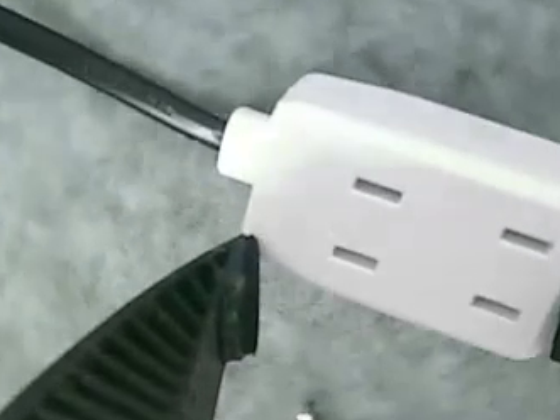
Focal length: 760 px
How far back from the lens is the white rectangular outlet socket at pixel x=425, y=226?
Roughly 11.4 cm from the viewpoint.
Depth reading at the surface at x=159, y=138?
Depth: 13.0 cm.
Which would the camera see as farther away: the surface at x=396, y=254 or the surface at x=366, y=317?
the surface at x=366, y=317
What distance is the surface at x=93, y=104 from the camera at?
Roughly 12.8 cm from the viewpoint.
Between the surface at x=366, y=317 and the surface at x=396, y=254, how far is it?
Close to 2.9 cm.
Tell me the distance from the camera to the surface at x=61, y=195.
13.4 cm, roughly.
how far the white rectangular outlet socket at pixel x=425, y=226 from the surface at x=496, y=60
I get 3.3 cm.
